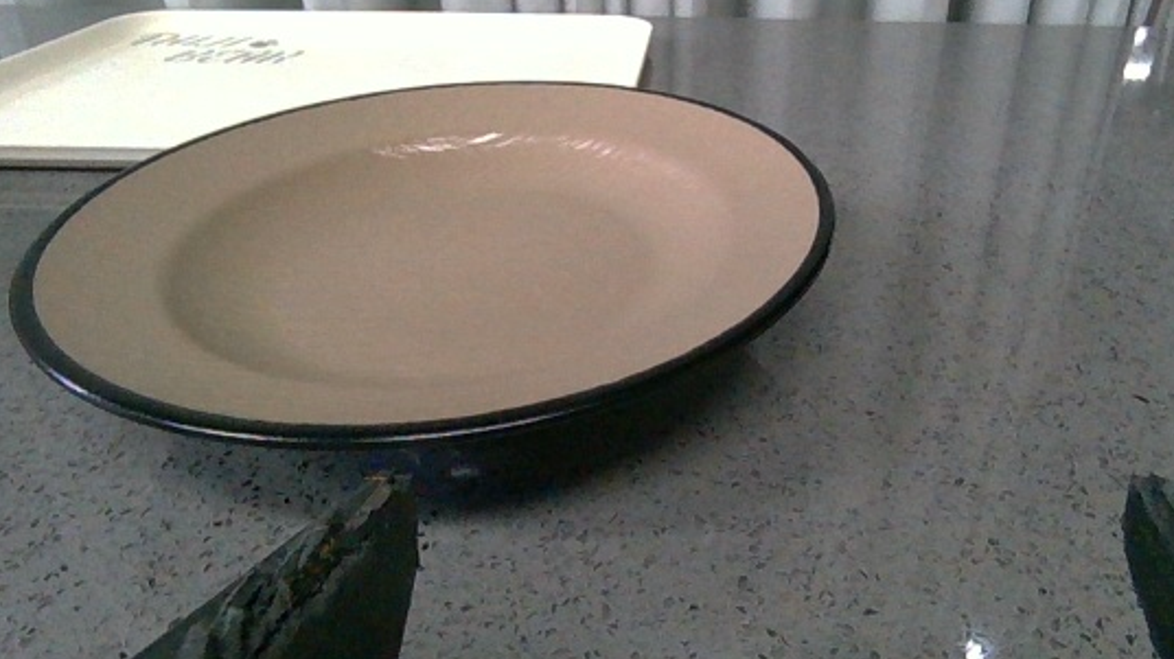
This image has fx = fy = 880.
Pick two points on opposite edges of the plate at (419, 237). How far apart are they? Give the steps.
True size ≈ 19.7 cm
Edge pixels: (11, 307), (825, 262)
Apparent size = √((825 - 11)² + (307 - 262)²) = 815 px
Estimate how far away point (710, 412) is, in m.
0.25
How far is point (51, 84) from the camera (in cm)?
51.4
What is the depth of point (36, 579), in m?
0.20
